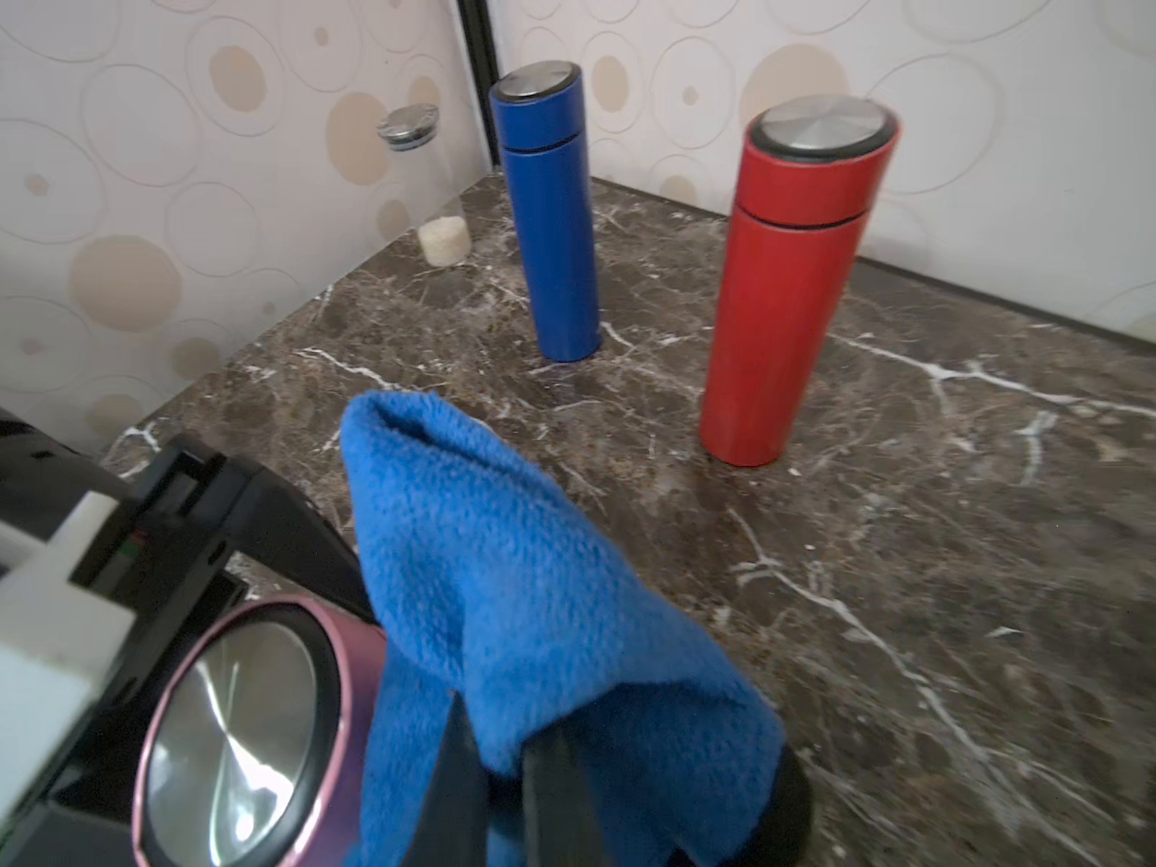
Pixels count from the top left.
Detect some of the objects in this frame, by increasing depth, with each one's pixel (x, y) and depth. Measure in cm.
1. red thermos bottle: [811, 169]; 21.1 cm
2. blue thermos bottle: [539, 110]; 31.2 cm
3. glass jar: [433, 201]; 56.1 cm

